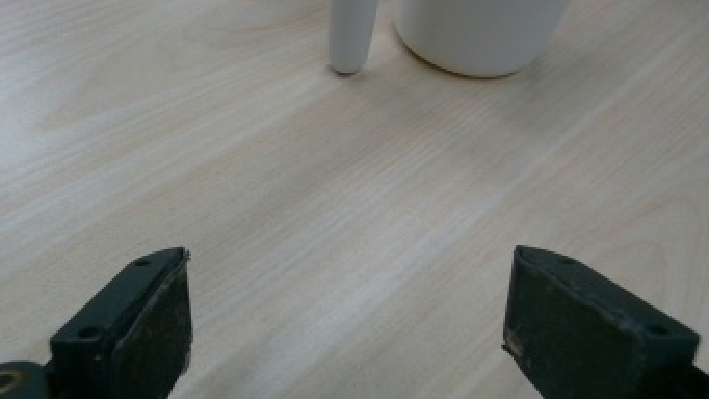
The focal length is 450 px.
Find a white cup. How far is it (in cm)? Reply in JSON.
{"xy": [477, 32], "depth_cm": 18.2}
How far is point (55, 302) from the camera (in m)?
0.131
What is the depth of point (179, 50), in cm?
19.9
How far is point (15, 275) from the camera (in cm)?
13.5
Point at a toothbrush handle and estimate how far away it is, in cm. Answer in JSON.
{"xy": [354, 38], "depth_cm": 17.9}
